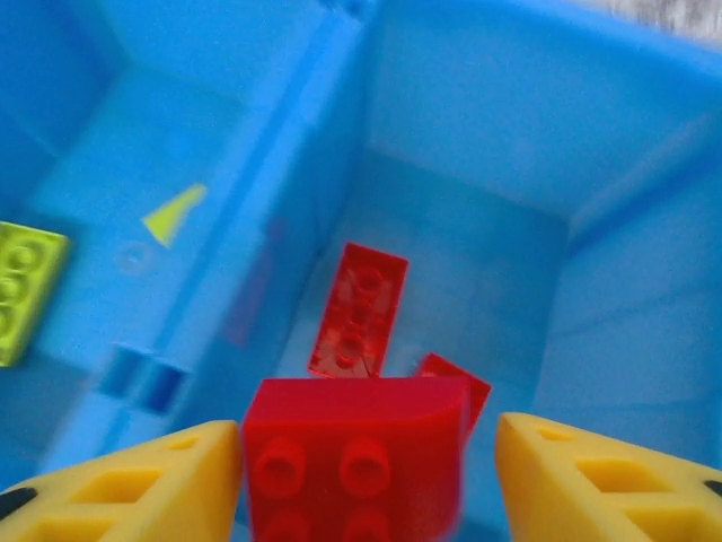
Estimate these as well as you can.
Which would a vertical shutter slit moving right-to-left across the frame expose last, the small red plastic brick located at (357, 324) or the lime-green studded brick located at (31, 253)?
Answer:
the lime-green studded brick
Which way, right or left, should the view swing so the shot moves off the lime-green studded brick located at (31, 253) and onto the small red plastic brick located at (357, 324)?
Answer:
right
